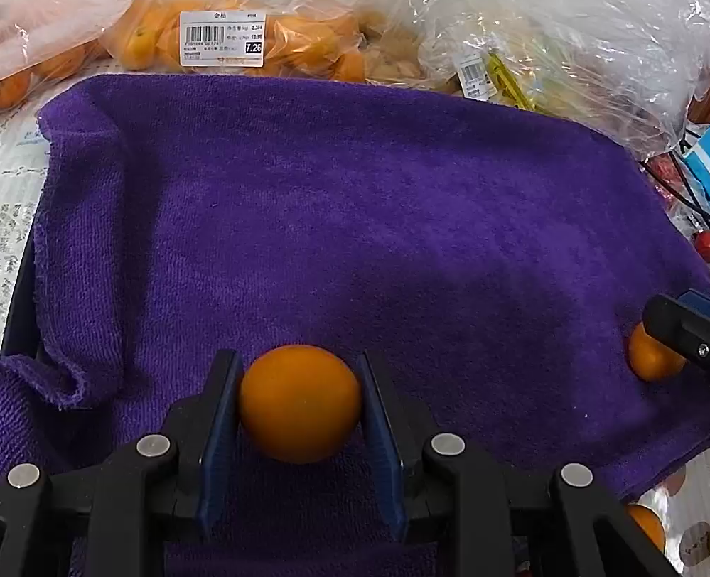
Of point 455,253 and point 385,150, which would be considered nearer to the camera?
point 455,253

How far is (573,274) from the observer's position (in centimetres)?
21.4

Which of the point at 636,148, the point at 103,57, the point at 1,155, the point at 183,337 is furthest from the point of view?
the point at 636,148

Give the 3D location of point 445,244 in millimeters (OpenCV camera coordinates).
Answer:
(42, -20, 201)

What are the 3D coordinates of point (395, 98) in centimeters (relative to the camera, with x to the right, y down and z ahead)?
(2.3, -9.8, 21.2)

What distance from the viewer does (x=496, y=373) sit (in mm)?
167

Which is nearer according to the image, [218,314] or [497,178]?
[218,314]

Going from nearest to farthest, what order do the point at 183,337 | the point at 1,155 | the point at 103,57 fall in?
the point at 183,337
the point at 1,155
the point at 103,57

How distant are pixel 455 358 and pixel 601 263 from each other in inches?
5.03

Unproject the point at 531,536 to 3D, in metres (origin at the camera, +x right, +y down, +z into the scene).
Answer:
(0.036, 0.048, 0.070)

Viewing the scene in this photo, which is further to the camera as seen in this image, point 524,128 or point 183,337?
point 524,128

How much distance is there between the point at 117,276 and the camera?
0.436 ft

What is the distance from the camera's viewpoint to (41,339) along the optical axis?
0.106m

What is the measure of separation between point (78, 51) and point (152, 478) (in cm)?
26.9

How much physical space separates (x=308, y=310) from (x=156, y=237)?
6.8 centimetres

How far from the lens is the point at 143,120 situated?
0.173 metres

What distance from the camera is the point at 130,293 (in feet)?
0.469

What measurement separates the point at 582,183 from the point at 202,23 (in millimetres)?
266

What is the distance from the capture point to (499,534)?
0.058 m

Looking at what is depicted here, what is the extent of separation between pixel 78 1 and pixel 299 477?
198mm

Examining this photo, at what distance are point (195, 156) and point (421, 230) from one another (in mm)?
112

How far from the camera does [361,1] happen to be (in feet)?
0.774

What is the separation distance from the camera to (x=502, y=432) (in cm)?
15.3
